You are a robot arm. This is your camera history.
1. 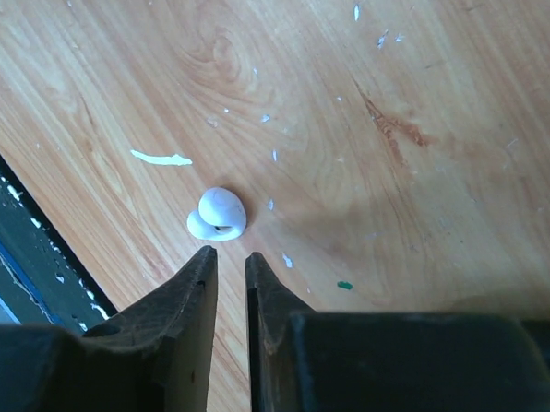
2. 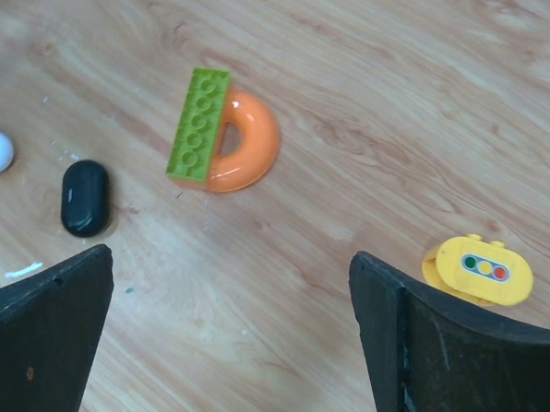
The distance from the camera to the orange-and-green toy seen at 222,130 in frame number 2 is 328 millimeters.
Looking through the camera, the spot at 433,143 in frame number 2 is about 337 millimeters away.
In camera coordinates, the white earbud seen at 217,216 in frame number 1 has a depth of 157 millimeters.
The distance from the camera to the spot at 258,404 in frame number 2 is 287 millimeters.
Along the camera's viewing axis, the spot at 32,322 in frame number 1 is 301 millimeters out.
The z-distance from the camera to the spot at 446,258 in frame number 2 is 282 millimeters.
